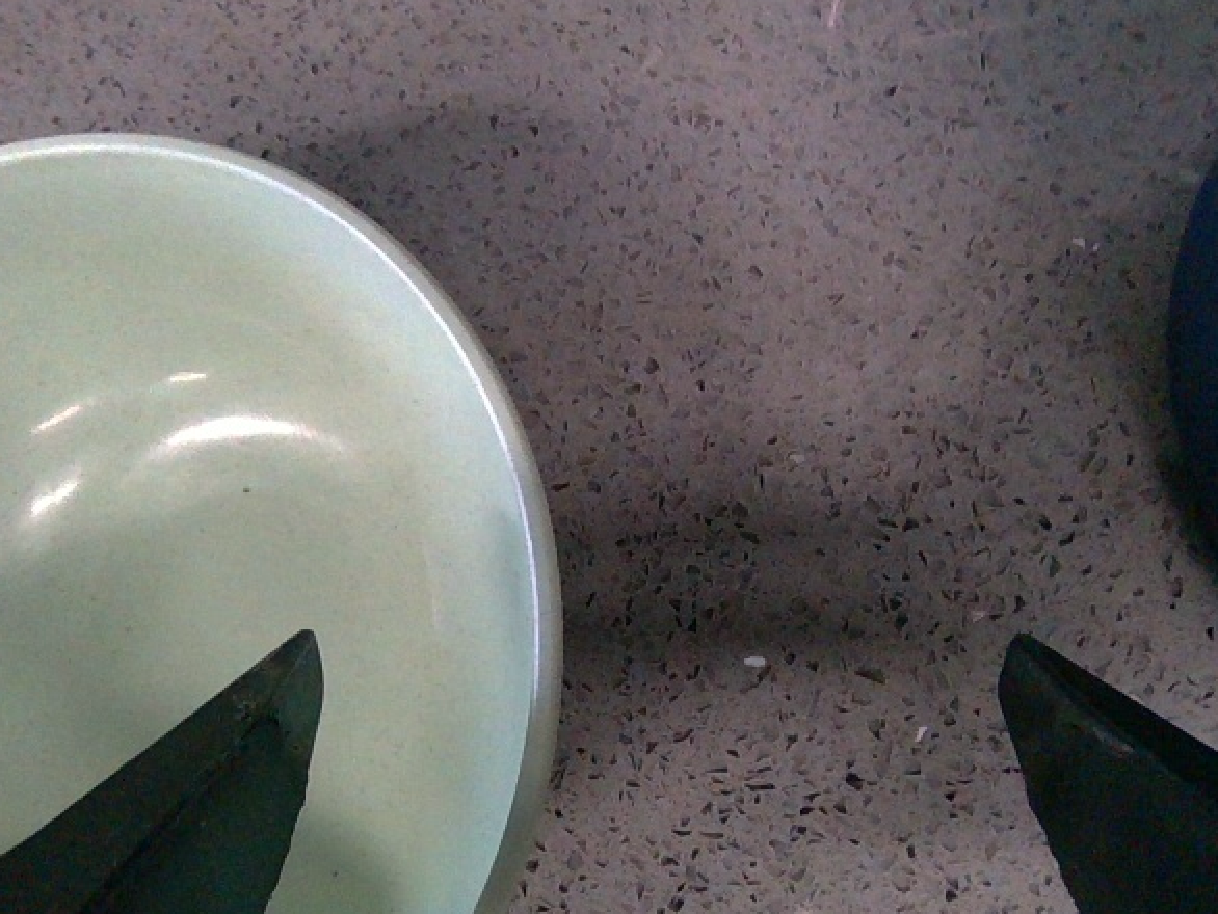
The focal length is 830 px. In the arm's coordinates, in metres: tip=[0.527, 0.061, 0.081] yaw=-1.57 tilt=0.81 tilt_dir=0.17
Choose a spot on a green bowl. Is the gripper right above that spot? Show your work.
Green bowl: at (210, 428)
Spot straight below the gripper: (659, 665)
Offset right in the image ≈ -0.079 m
Offset up in the image ≈ 0.040 m
Image right, in the arm's axes = (cos(yaw), sin(yaw)) = (cos(-1.57), sin(-1.57)) = (0.001, -1.000)
Image up, in the arm's axes = (-sin(yaw), cos(yaw)) = (1.000, 0.001)
Move = offset right · image right + offset up · image up = -0.079 · (0.001, -1.000) + 0.040 · (1.000, 0.001) = (0.040, 0.079) m
Target = tip + move = (0.527, 0.061) + (0.040, 0.079) = (0.567, 0.140) m
Distance to move = √(0.040² + 0.079²) = 0.089 m
Lined up (within 0.02 m)? 0.089 ≥ 0.02, so no
